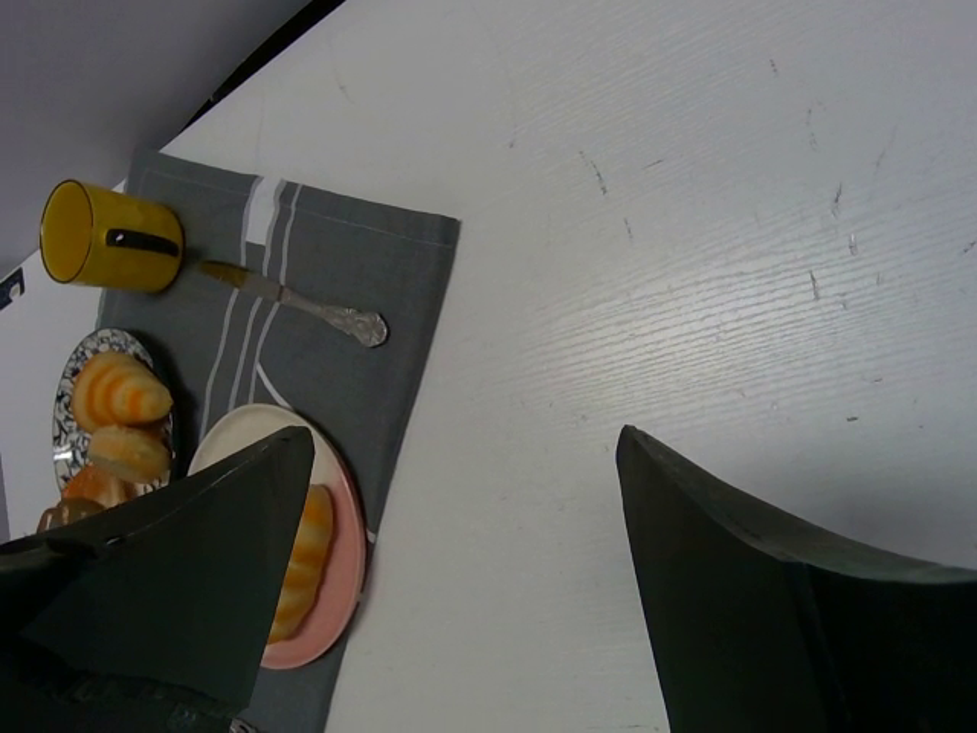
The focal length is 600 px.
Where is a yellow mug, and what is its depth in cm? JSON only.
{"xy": [107, 237], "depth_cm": 49.0}
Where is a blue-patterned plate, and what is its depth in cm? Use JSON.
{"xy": [107, 339], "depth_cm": 58.1}
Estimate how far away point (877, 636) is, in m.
0.056
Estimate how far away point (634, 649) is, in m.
0.341
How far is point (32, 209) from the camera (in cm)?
65.1
